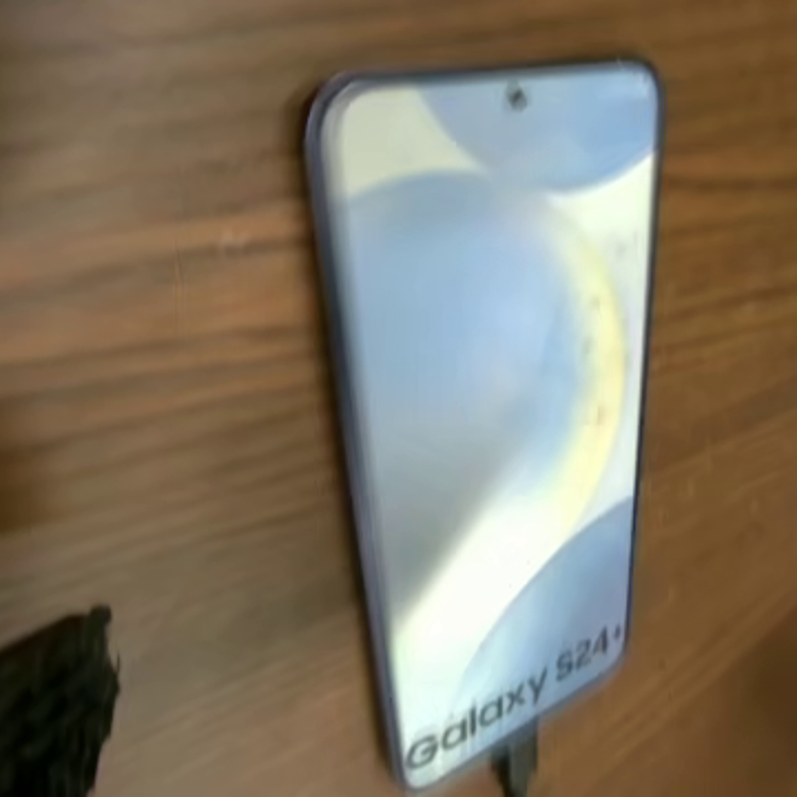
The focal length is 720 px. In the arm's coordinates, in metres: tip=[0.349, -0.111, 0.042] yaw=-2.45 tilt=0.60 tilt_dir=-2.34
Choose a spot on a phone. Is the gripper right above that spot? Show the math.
Phone: pixel (483, 169)
Where the gripper would land: (296, 489)
Error right in the picture ≈ 0.035 m
Error up in the picture ≈ 0.057 m
Picture right, in the arm's axes = (cos(yaw), sin(yaw)) = (cos(-2.45), sin(-2.45)) = (-0.770, -0.638)
Picture up, in the arm's axes = (-sin(yaw), cos(yaw)) = (0.638, -0.770)
Move = error right * picture right + error up * picture up = 0.035 * (-0.770, -0.638) + 0.057 * (0.638, -0.770) = (0.009, -0.066) m
Goal = tip + move = (0.349, -0.111) + (0.009, -0.066) = (0.358, -0.177) m
Length of the move = sqrt(0.009^2 + (-0.066)^2) = 0.067 m
Lined up (within 0.02 m)? 0.067 >= 0.02, so no
